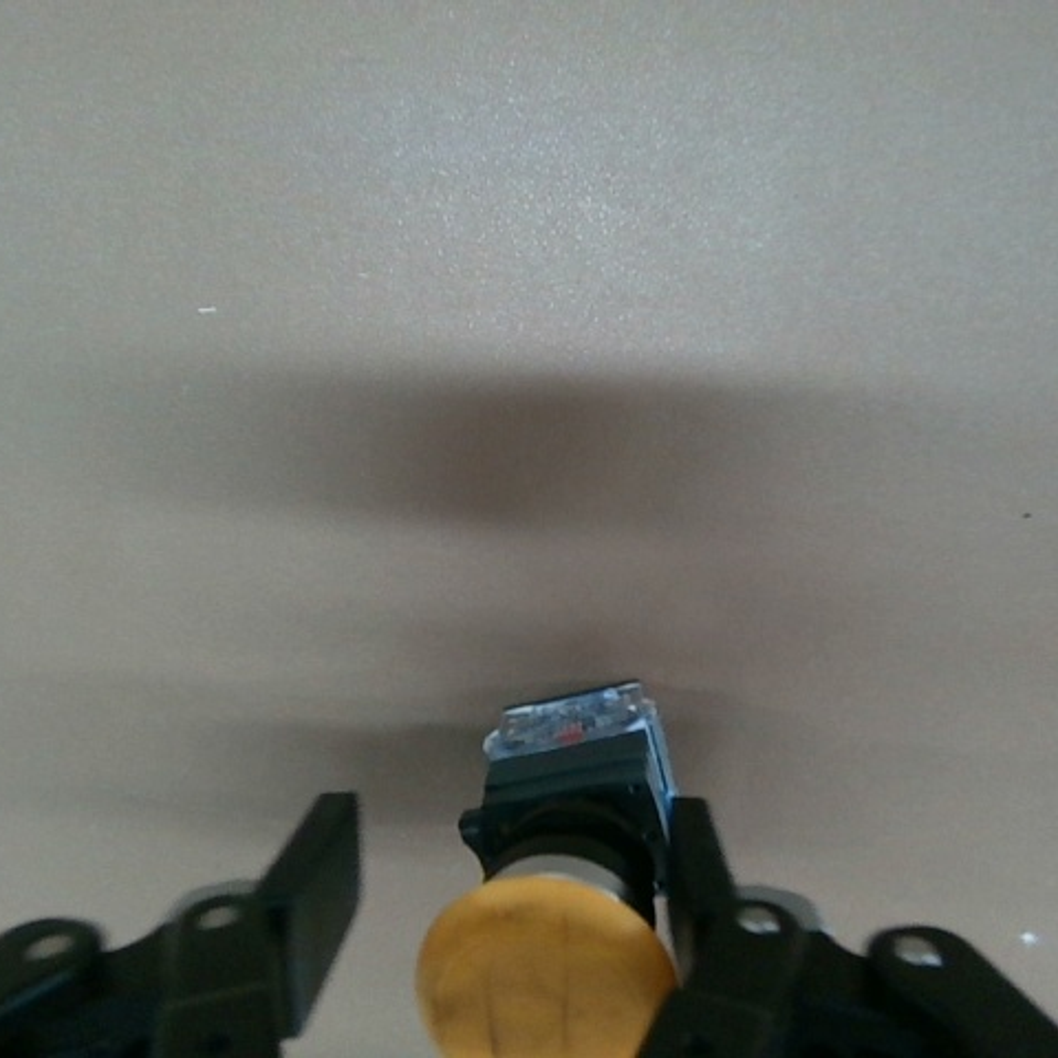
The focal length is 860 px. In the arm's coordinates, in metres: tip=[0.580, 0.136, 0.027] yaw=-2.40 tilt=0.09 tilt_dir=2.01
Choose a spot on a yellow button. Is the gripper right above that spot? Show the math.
Yellow button: pixel (536, 968)
Spot straight below the gripper: (518, 842)
Error right in the picture ~ 0.007 m
Error up in the picture ~ 0.007 m (measured parallel to the ground, though from here the point appears below the landing spot)
Picture right, in the arm's axes = (cos(yaw), sin(yaw)) = (cos(-2.40), sin(-2.40)) = (-0.737, -0.675)
Picture up, in the arm's axes = (-sin(yaw), cos(yaw)) = (0.675, -0.737)
Move = error right * picture right + error up * picture up = 0.007 * (-0.737, -0.675) + 0.007 * (0.675, -0.737) = (0.000, -0.010) m
Goal = tip + move = (0.580, 0.136) + (0.000, -0.010) = (0.580, 0.126) m
Length of the move = sqrt(0.000**2 + (-0.010)**2) = 0.010 m
Lined up (within 0.02 m)? 0.010 < 0.02, so yes
